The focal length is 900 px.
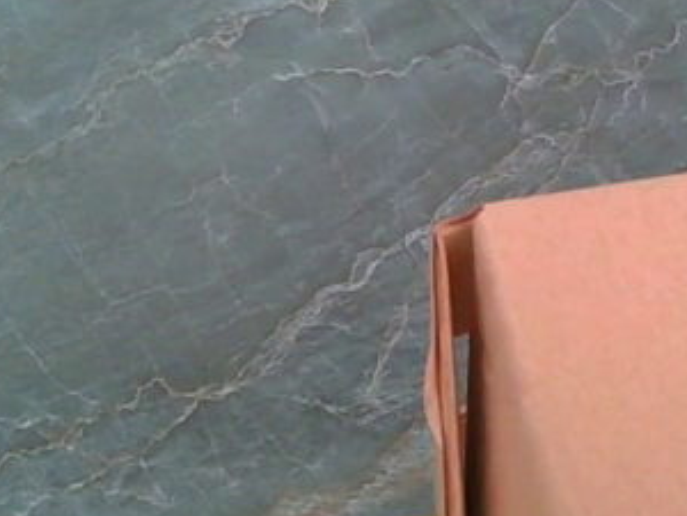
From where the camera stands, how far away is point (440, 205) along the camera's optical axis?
20.2cm

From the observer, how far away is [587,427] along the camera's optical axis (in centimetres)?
7.3

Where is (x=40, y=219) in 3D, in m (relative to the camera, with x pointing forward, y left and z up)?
(0.203, 0.064, 0.009)

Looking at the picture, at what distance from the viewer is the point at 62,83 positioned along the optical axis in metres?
0.22

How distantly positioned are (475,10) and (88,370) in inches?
4.85

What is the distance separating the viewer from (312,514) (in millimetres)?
178

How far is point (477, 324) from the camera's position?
88 millimetres

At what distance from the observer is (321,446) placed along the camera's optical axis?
7.19 inches

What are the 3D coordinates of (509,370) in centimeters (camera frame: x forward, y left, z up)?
(7.8, -1.5, -1.0)

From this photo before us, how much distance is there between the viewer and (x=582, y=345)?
3.06 inches

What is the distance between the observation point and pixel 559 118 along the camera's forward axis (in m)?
0.21

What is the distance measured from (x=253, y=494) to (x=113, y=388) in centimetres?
3.6

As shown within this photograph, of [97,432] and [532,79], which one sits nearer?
[97,432]

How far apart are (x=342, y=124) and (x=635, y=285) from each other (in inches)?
5.38

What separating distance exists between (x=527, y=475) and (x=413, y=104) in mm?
149

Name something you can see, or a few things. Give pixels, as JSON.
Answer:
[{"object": "thin upright side wall", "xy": [452, 436]}]

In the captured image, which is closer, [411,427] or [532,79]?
[411,427]

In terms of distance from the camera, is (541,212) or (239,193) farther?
(239,193)
